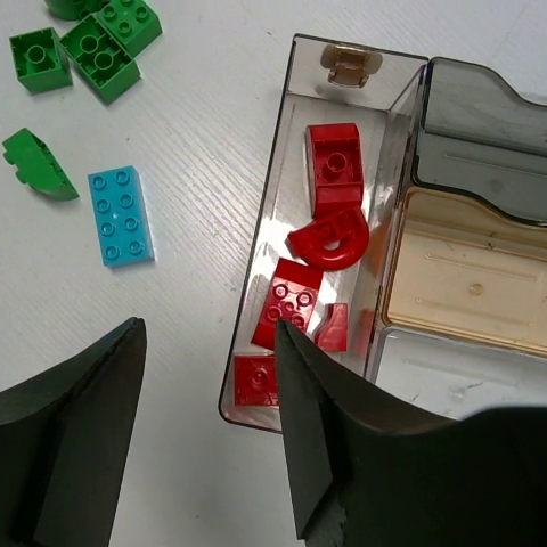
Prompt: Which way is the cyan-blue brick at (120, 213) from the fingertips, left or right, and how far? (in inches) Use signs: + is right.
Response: -2.6

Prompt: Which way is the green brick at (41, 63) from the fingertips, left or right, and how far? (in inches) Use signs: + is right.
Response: -4.9

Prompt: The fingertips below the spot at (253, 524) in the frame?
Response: no

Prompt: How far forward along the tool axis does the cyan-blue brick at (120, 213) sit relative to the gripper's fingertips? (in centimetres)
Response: 14.1

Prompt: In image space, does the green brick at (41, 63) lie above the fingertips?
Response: yes

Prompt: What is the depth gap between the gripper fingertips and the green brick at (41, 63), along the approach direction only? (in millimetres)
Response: 227

